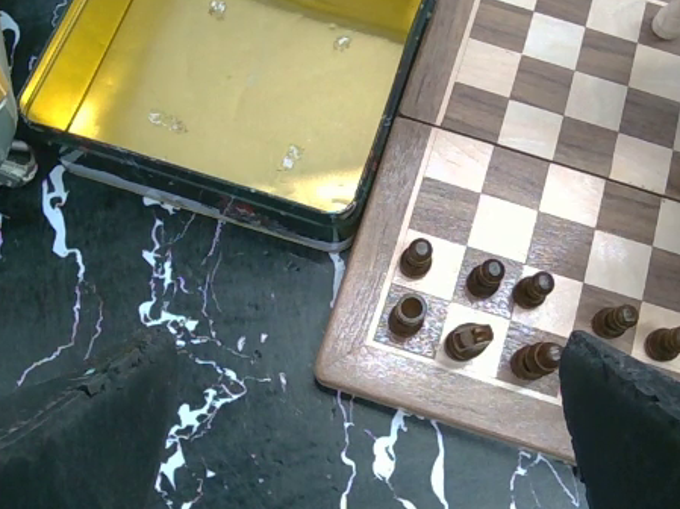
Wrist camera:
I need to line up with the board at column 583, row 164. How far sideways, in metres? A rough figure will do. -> right by 0.11
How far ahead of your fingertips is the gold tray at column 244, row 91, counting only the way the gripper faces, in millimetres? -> 230
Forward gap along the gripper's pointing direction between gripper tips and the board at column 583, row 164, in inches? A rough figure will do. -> 7
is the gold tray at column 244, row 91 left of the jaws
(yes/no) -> yes
